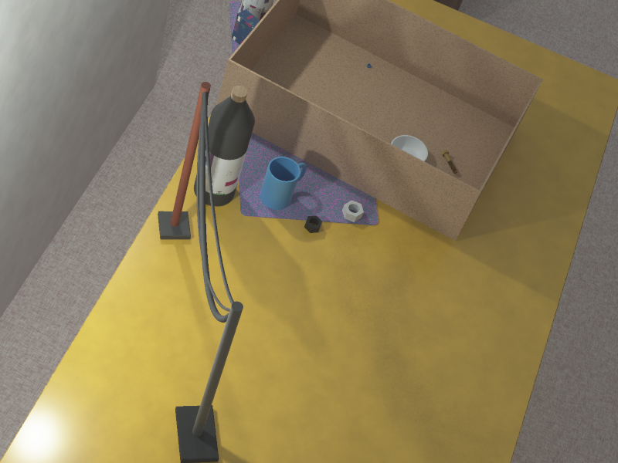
The nut at (314, 221) is how far from the camera? A rough figure will do. Answer: About 2.7 metres.
Give me the depth of the mug at (280, 182). A rough figure will do. Answer: Its depth is about 2.6 metres.
What's the z-distance of the bottle at (228, 145) from the camera? A rough figure will do. Answer: It's 2.5 metres away.
What's the depth to the surface at (393, 175)? A rough figure will do. Answer: Roughly 2.7 metres.
Next: the surface at (465, 10) or the surface at (348, 52), which is closer to the camera? Answer: The surface at (348, 52), it seems.
